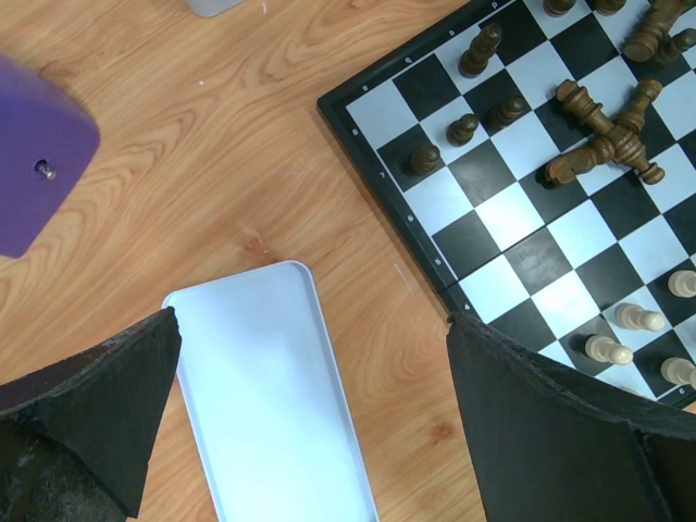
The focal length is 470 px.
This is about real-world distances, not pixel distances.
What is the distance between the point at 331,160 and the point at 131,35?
0.158 m

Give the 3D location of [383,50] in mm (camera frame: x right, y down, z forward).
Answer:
(23, -138, 310)

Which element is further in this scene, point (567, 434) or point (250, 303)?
point (250, 303)

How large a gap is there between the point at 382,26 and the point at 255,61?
87mm

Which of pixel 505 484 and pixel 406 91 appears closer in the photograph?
pixel 505 484

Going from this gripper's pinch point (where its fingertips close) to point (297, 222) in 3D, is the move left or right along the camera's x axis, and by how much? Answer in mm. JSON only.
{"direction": "left", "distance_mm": 22}

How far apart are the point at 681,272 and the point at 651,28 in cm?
14.5

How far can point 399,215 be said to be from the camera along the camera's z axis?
29.5cm

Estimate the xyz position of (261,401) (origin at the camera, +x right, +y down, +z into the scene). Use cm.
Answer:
(-5.7, 9.2, 30.5)

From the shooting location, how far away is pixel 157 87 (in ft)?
1.000

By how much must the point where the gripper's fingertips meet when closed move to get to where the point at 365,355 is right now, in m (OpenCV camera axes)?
(0.023, 0.043, 0.161)

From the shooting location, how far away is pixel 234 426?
0.997 ft

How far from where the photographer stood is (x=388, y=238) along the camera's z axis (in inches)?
12.22

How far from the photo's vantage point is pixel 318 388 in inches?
12.05

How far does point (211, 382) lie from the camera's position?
303 mm

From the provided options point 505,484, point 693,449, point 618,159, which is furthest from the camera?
point 618,159

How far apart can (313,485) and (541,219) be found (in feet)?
0.733

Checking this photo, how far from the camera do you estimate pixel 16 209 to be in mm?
270

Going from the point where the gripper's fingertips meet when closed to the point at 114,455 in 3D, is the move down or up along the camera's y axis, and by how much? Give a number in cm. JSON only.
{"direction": "down", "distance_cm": 2.3}

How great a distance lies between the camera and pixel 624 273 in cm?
29.9

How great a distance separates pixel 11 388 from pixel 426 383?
26.3 cm

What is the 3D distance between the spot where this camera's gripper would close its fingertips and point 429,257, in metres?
0.160

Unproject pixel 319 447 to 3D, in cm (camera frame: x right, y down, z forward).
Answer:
(-1.9, 12.2, 30.6)

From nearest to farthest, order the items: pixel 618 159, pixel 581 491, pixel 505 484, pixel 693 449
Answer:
pixel 693 449, pixel 581 491, pixel 505 484, pixel 618 159

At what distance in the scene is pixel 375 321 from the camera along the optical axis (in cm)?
31.0

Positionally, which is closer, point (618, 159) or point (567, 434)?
point (567, 434)
